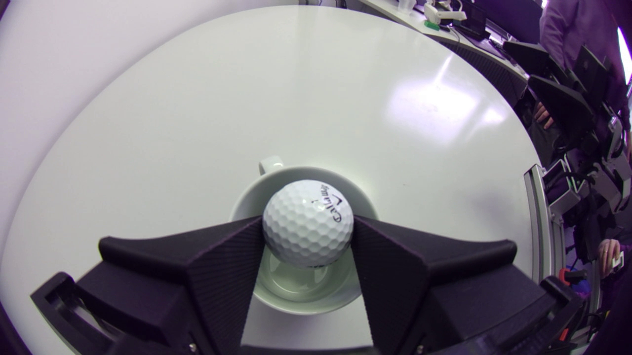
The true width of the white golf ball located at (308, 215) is 48 mm.
